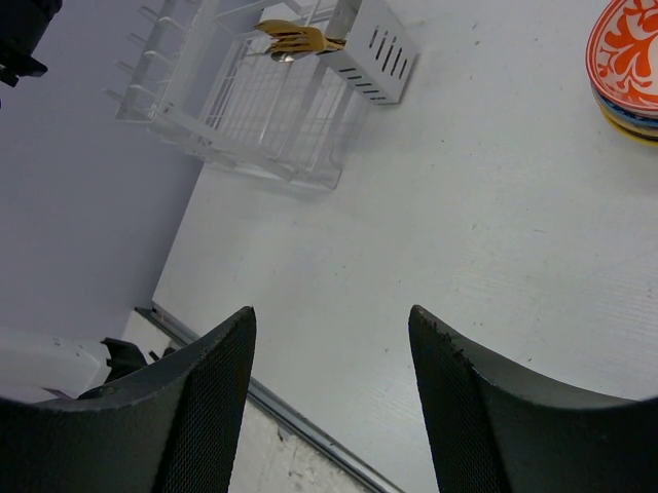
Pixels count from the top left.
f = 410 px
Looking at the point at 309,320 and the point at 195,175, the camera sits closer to the point at 309,320.
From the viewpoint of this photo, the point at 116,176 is 78 cm away.
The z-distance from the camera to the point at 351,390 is 45 cm.
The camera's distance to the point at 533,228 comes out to 37 cm.
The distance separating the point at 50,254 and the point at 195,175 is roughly 32 cm.
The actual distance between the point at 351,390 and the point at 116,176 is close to 63 cm.
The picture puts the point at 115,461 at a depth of 6 cm.
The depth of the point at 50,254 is 73 cm.
